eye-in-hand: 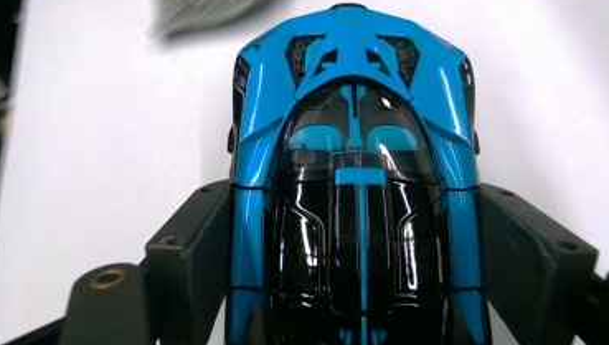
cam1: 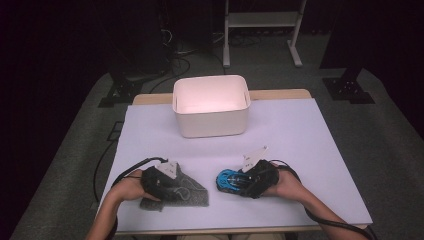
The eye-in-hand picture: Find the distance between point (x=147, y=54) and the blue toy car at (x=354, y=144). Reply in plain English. The segment joining point (x=147, y=54) and the blue toy car at (x=354, y=144) has a length of 0.115 meters.
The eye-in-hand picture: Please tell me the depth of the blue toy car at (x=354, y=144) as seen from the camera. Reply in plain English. The blue toy car at (x=354, y=144) lies at roughly 0.081 meters from the camera.
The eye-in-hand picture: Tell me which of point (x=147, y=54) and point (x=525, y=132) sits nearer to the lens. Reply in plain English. Weighing point (x=147, y=54) against point (x=525, y=132) for camera distance, the nearer is point (x=525, y=132).
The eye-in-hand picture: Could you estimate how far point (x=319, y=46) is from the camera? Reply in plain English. Measured from the camera, point (x=319, y=46) is 0.091 meters away.
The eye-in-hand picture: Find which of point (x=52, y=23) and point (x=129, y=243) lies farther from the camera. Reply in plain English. Measured from the camera, the farther of point (x=52, y=23) and point (x=129, y=243) is point (x=52, y=23).
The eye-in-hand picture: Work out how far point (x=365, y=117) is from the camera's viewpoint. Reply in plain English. Point (x=365, y=117) appears at a camera distance of 0.084 meters.
